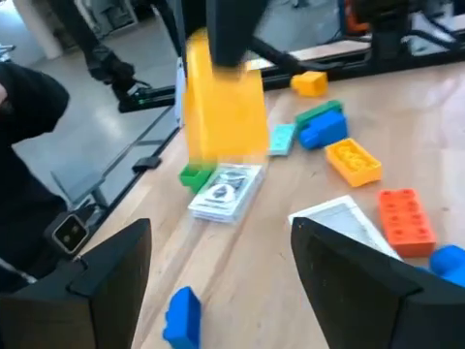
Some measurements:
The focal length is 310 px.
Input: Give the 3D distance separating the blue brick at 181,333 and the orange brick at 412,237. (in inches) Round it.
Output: 8 in
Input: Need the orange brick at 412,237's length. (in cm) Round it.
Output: 6 cm
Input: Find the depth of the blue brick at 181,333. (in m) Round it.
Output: 0.26 m
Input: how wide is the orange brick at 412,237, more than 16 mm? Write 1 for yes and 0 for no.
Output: 1
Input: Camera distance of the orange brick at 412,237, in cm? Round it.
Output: 26 cm
